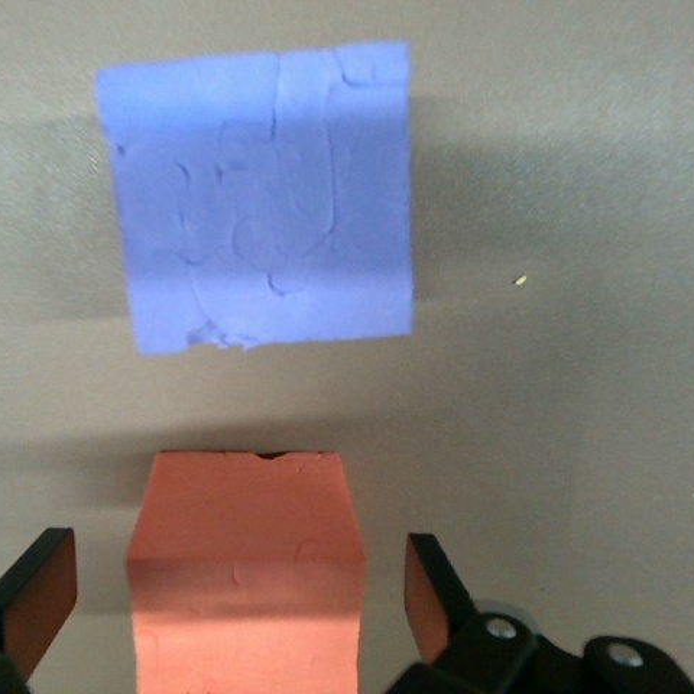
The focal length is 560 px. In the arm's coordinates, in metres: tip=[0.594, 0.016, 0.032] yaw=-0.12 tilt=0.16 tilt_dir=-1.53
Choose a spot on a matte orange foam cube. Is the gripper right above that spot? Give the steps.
Matte orange foam cube: pixel (245, 566)
Where the gripper would land: (241, 565)
Offset right in the image ≈ 0.002 m
Offset up in the image ≈ 0.013 m
Image right, in the arm's axes = (cos(yaw), sin(yaw)) = (cos(-0.12), sin(-0.12)) = (0.993, -0.120)
Image up, in the arm's axes = (-sin(yaw), cos(yaw)) = (0.120, 0.993)
Move = offset right × image right + offset up × image up = 0.002 × (0.993, -0.120) + 0.013 × (0.120, 0.993) = (0.004, 0.013) m
Goal = tip + move = (0.594, 0.016) + (0.004, 0.013) = (0.598, 0.029) m
Length of the move = √(0.004² + 0.013²) = 0.014 m
Lined up (within 0.02 m)? 0.014 < 0.02, so yes
